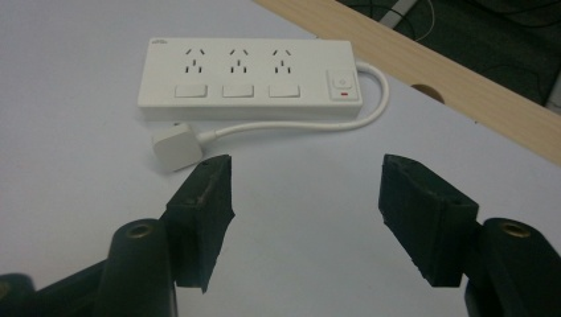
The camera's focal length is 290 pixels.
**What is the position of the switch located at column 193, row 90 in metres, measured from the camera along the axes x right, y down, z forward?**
[-0.081, -0.064, 0.270]

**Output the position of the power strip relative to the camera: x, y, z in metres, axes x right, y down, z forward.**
[-0.063, -0.077, 0.279]

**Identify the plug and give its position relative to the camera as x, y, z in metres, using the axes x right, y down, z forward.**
[-0.087, -0.010, 0.242]

